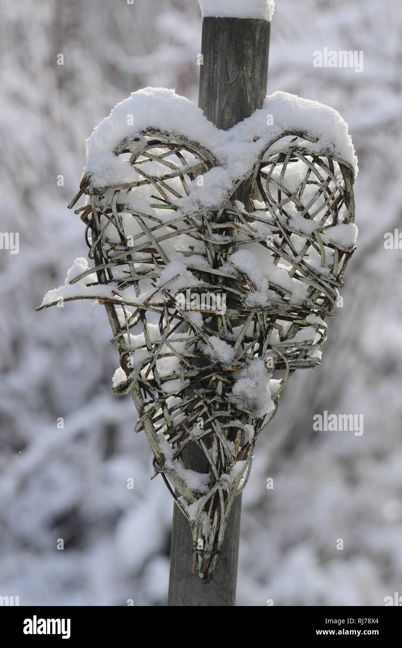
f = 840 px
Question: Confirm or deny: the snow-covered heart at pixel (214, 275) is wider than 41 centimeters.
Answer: No

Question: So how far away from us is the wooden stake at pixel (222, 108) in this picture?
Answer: 81.9 centimeters

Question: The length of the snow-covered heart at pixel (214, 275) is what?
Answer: 42.4 centimeters

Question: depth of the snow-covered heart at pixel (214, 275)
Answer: 80.8 centimeters

